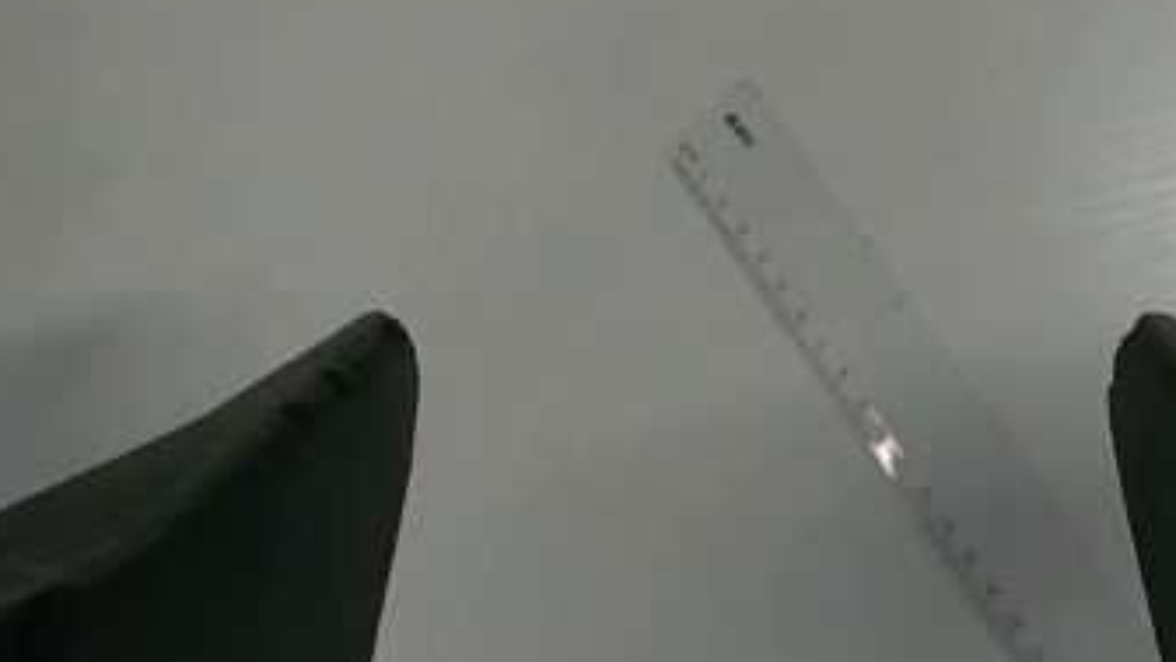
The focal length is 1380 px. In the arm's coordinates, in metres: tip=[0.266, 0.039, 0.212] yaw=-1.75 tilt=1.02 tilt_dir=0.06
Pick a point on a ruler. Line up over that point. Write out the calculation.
Ruler: at (1016, 551)
Where the gripper would land: (1085, 326)
Gap right in the image: about -0.020 m
Gap up in the image: about -0.057 m
Image right, in the arm's axes = (cos(yaw), sin(yaw)) = (cos(-1.75), sin(-1.75)) = (-0.178, -0.984)
Image up, in the arm's axes = (-sin(yaw), cos(yaw)) = (0.984, -0.178)
Move = gap right * image right + gap up * image up = -0.020 * (-0.178, -0.984) + (-0.057) * (0.984, -0.178) = (-0.053, 0.030) m
New position = tip + move = (0.266, 0.039) + (-0.053, 0.030) = (0.213, 0.069) m
Distance to move = sqrt((-0.053)^2 + 0.030^2) = 0.061 m
Lined up already (within 0.02 m)? 0.061 >= 0.02, so no
